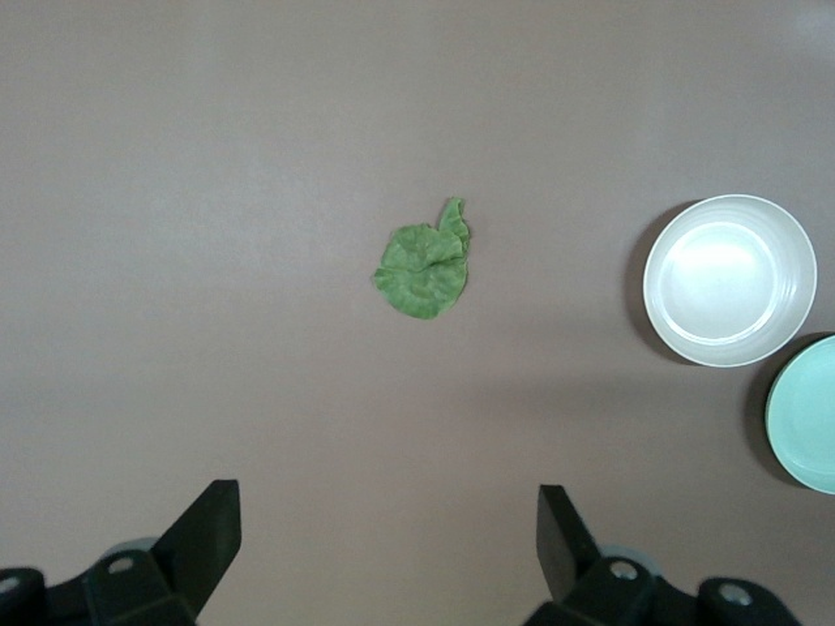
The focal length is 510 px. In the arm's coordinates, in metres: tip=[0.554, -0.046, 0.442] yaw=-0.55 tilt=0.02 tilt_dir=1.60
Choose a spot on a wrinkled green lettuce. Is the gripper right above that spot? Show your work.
Wrinkled green lettuce: at (422, 274)
Spot straight below the gripper: (417, 343)
Error right in the image ~ 0.007 m
Error up in the image ~ 0.082 m
Image right, in the arm's axes = (cos(yaw), sin(yaw)) = (cos(-0.55), sin(-0.55)) = (0.853, -0.523)
Image up, in the arm's axes = (-sin(yaw), cos(yaw)) = (0.523, 0.853)
Move = error right * image right + error up * image up = 0.007 * (0.853, -0.523) + 0.082 * (0.523, 0.853) = (0.049, 0.066) m
Target = tip + move = (0.554, -0.046) + (0.049, 0.066) = (0.603, 0.020) m
Distance to move = sqrt(0.049**2 + 0.066**2) = 0.082 m
Lined up (within 0.02 m)? 0.082 >= 0.02, so no
